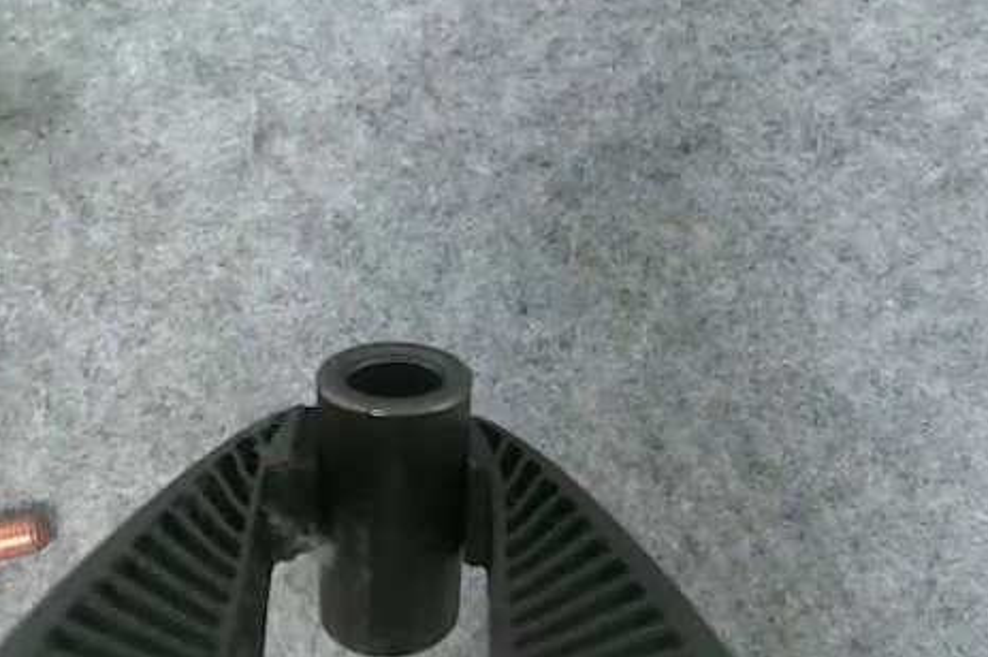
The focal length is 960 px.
Could you tell me how long the upright black sleeve @ (393, 487) is in the real world? Roughly is fine. Spell it out.
Four centimetres.
